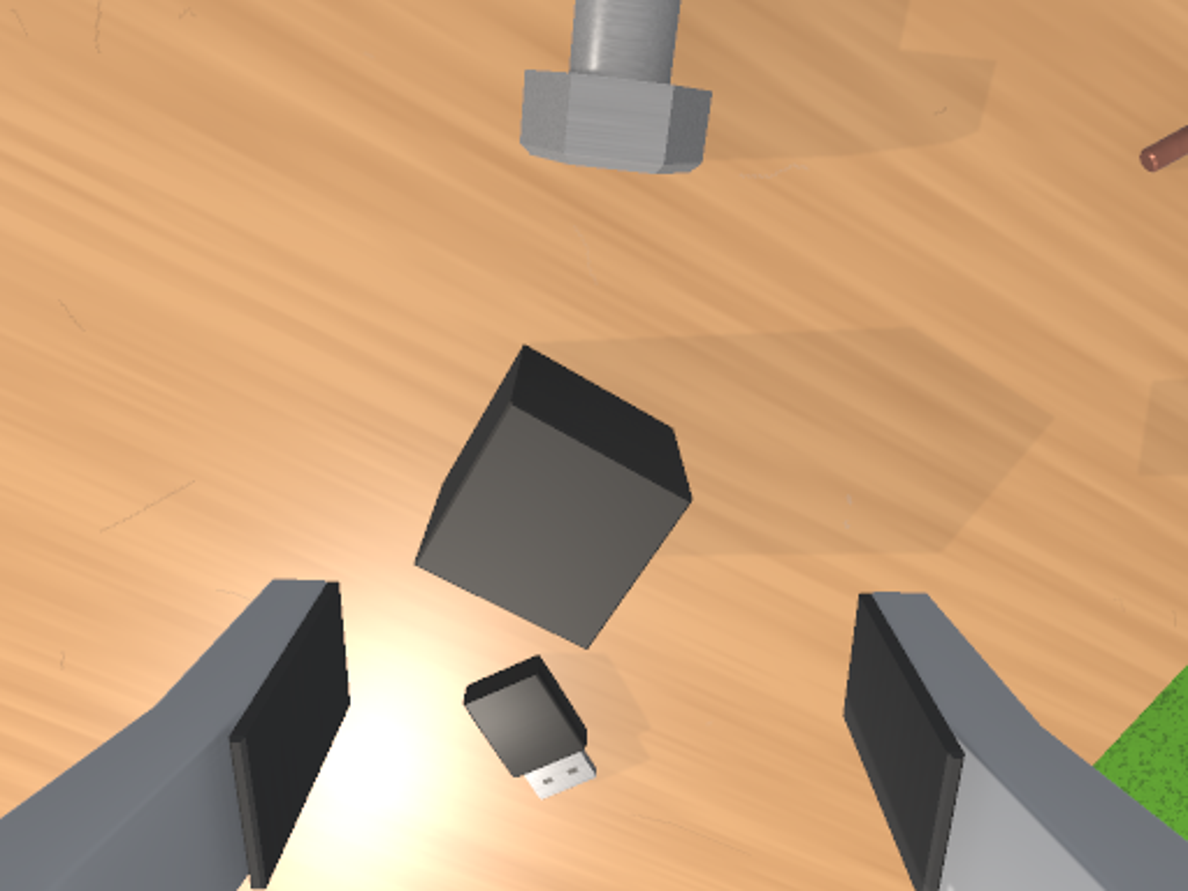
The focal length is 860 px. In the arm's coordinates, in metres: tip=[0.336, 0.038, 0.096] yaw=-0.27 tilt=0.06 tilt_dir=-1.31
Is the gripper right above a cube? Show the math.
Cube: pixel (555, 500)
Spot straight below the gripper: (593, 528)
Error right in the picture ~ -0.006 m
Error up in the picture ~ 0.004 m
Picture right, in the arm's axes = (cos(yaw), sin(yaw)) = (cos(-0.27), sin(-0.27)) = (0.964, -0.267)
Picture up, in the arm's axes = (-sin(yaw), cos(yaw)) = (0.267, 0.964)
Move = error right * picture right + error up * picture up = -0.006 * (0.964, -0.267) + 0.004 * (0.267, 0.964) = (-0.005, 0.005) m
Goal = tip + move = (0.336, 0.038) + (-0.005, 0.005) = (0.331, 0.043) m
Distance to move = sqrt((-0.005)**2 + 0.005**2) = 0.007 m
Lined up (within 0.02 m)? 0.007 < 0.02, so yes
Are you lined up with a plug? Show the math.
Plug: pixel (532, 727)
Spot straight below the gripper: (593, 528)
Error right in the picture ~ -0.012 m
Error up in the picture ~ -0.061 m
Picture right, in the arm's axes = (cos(yaw), sin(yaw)) = (cos(-0.27), sin(-0.27)) = (0.964, -0.267)
Picture up, in the arm's axes = (-sin(yaw), cos(yaw)) = (0.267, 0.964)
Move = error right * picture right + error up * picture up = -0.012 * (0.964, -0.267) + (-0.061) * (0.267, 0.964) = (-0.028, -0.056) m
Goal = tip + move = (0.336, 0.038) + (-0.028, -0.056) = (0.308, -0.018) m
Distance to move = sqrt((-0.028)**2 + (-0.056)**2) = 0.063 m
Lined up (within 0.02 m)? 0.063 >= 0.02, so no
